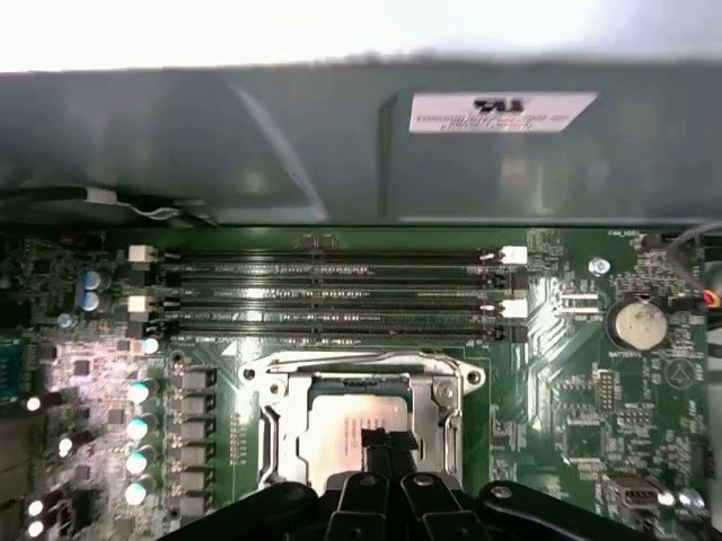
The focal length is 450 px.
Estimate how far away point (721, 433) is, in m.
0.193
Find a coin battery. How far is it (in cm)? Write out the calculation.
Location: (636, 325)
Edges: (608, 325), (668, 325)
Size in pixels = 668 - 608 = 60 px
Physical size ≈ 2.3 cm
Depth = focal length * physical size / size in pixels = 450 * 2.3 / 60 = 17.2 cm
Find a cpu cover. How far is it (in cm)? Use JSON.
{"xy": [280, 424], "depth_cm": 18.3}
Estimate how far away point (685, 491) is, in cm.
17.9
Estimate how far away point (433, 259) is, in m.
0.187
